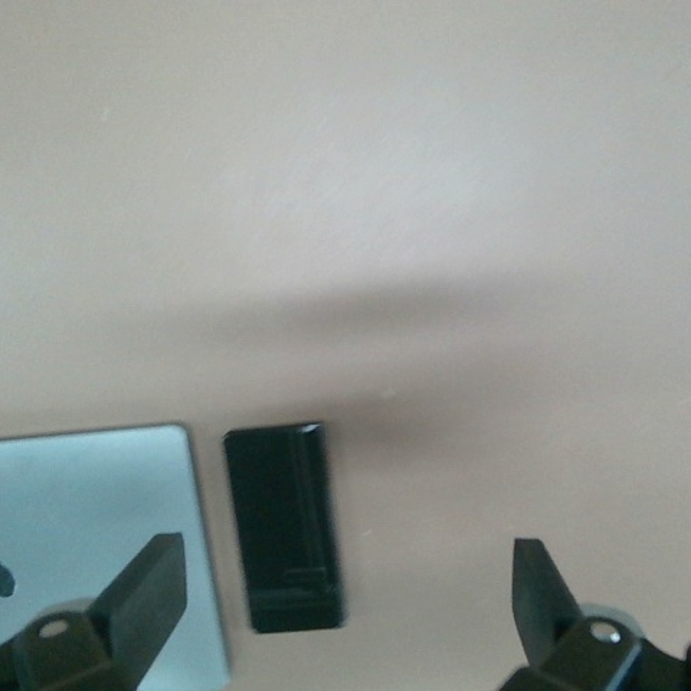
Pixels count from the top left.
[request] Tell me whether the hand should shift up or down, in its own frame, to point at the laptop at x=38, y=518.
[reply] down
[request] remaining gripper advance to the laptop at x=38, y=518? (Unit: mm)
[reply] 224mm
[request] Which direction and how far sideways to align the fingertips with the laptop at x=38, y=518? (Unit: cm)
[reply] left 24.0cm
